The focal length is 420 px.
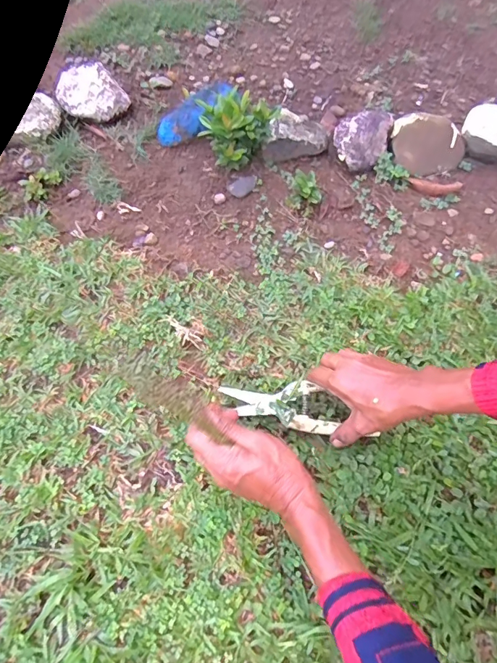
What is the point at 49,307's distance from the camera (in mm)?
591

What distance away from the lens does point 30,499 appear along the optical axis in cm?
47.4

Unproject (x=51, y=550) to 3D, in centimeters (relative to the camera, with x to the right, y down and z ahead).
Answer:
(-20.7, 23.1, 44.5)

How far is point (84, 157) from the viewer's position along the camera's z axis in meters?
0.75

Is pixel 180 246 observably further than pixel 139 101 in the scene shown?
No

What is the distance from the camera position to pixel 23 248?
0.65m

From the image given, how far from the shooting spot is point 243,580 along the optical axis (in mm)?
431

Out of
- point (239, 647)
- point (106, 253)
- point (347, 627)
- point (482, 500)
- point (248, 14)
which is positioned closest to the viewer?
point (347, 627)

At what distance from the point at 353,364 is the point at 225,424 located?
0.15 metres

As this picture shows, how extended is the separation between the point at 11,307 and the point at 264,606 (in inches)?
19.50

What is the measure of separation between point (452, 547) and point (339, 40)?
3.337 feet

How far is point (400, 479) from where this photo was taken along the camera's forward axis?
1.530 ft

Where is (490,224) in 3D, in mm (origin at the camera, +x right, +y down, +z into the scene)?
(388, -171, 678)

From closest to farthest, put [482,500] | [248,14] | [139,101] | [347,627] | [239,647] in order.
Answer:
[347,627]
[239,647]
[482,500]
[139,101]
[248,14]

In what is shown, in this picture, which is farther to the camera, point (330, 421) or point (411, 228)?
point (411, 228)

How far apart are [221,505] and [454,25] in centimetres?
116.5

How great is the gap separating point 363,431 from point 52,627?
0.36 meters

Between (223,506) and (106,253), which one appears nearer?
(223,506)

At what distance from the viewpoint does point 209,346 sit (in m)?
0.56

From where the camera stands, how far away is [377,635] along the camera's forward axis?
29.0cm

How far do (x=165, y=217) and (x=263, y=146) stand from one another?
0.21 meters

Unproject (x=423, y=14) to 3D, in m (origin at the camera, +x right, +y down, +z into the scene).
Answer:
(0.421, -0.762, 1.017)

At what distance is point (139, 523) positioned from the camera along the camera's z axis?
1.504ft
